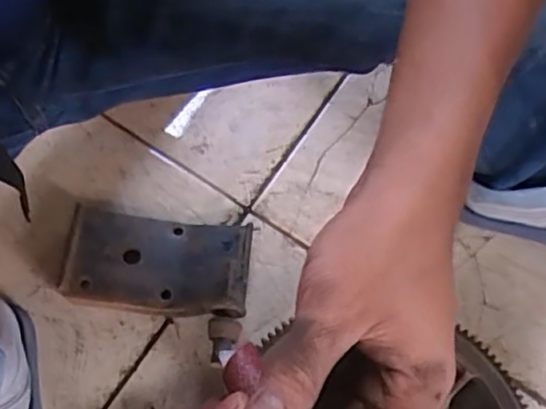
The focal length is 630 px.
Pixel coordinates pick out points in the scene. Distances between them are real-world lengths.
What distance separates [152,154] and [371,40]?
43.1cm

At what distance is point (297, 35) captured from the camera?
0.403 metres

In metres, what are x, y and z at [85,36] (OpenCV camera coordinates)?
(-0.139, -0.124, 0.466)

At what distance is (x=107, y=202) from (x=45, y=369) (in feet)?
0.657

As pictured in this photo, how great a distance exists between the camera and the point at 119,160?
0.757 metres

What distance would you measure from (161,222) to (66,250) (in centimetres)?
10.9

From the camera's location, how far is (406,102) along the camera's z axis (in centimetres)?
26.9

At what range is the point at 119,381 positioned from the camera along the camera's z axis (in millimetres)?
679

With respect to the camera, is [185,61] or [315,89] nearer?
[185,61]

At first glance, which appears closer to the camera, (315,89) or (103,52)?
(103,52)

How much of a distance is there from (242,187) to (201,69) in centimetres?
30.2

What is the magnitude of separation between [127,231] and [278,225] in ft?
0.569

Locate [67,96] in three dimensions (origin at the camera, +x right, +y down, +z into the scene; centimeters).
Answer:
(-16.3, -8.6, 50.0)

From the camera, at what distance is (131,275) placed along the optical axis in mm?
690

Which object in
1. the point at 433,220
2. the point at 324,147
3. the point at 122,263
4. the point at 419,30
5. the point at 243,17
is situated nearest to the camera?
the point at 433,220

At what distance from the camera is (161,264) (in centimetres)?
69.6

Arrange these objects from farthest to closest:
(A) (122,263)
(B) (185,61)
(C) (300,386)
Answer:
(A) (122,263) > (B) (185,61) > (C) (300,386)

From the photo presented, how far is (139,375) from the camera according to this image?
0.678 meters

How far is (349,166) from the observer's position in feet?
2.522

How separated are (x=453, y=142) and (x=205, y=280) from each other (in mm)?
460

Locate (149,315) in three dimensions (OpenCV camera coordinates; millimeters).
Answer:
(-136, 121, 687)

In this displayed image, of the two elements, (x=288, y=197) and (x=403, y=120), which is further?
(x=288, y=197)

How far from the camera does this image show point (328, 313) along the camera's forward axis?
22.7 centimetres
